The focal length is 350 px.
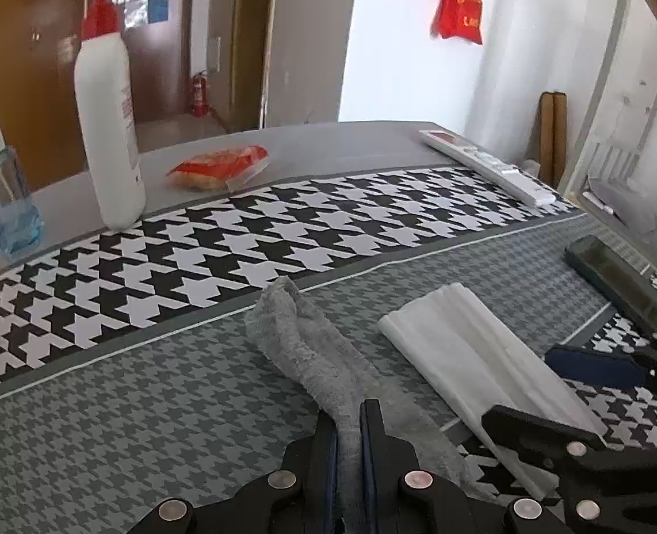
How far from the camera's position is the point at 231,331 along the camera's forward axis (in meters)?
0.173

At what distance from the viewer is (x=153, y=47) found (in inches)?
104.12

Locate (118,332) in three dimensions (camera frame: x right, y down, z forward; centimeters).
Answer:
(-11.4, 3.1, 16.5)

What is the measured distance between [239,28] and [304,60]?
1172 mm

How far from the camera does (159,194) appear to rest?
0.925ft

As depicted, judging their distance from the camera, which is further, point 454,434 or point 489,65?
point 489,65

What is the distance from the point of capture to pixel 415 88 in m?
1.345

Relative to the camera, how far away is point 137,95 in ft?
9.386

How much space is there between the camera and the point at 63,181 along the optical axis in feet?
1.025

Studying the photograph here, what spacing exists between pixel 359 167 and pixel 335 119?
42.52 inches

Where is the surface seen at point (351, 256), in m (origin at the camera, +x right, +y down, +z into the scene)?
(0.015, -0.007, 0.228)

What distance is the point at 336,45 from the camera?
1.164 metres

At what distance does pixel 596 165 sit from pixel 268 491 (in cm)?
168.8

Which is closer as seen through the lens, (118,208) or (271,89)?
(118,208)

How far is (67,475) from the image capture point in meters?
0.101

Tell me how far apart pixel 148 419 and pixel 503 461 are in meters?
0.157

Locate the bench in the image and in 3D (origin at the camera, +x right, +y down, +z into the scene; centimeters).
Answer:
(115,425), at (-9.6, 6.6, 12.5)

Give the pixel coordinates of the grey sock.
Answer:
(311, 356)

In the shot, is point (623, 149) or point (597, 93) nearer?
point (597, 93)
